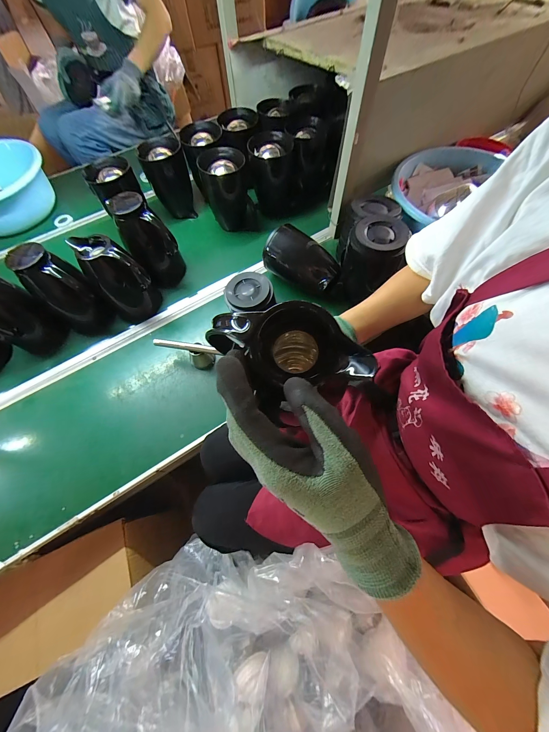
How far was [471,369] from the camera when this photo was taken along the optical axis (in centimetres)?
23.1

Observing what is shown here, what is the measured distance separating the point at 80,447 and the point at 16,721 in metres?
0.417

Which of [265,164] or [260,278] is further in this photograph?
[265,164]

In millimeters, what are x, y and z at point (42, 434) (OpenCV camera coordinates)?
(-553, 162, 608)

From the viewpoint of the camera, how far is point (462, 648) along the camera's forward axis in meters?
0.189

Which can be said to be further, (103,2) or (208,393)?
(103,2)

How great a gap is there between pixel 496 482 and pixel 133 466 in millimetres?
618

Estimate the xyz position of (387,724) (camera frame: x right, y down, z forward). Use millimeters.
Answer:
(165, 521, 372)

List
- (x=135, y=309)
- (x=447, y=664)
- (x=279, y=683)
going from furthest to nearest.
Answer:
(x=135, y=309), (x=279, y=683), (x=447, y=664)

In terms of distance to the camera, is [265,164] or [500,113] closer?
[265,164]

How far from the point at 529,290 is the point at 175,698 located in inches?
29.36

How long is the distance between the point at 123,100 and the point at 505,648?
159.3cm

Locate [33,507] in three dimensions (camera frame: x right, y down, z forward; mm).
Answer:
(-504, 296, 536)

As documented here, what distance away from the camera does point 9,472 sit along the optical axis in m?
0.577

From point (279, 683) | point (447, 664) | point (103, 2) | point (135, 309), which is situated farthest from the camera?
point (103, 2)

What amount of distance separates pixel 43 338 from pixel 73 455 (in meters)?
0.313

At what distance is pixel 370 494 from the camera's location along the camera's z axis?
0.159 meters

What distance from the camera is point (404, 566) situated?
0.164 metres

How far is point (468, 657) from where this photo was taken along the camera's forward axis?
185 mm

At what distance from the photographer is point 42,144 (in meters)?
1.238

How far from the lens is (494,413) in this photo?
216mm

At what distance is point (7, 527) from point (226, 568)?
0.456 m

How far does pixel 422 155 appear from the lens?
0.759 metres
